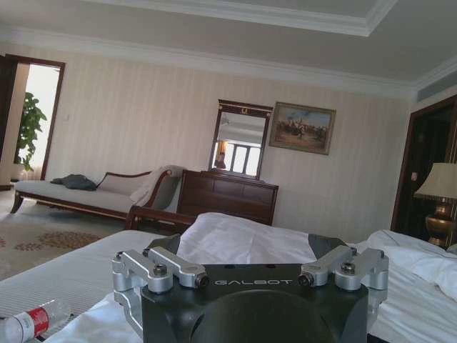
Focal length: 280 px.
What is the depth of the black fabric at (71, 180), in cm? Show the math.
Real size ~ 52.8 cm
Edges: (53, 179), (93, 183)
Size in pixels = sqrt((93 - 53)**2 + (183 - 179)**2) = 40 px
Distance = focal length * real size / size in pixels = 280 * 52.8 / 40 = 369.6 cm
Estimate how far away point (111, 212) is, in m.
3.177
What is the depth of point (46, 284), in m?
0.917
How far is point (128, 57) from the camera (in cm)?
390.7
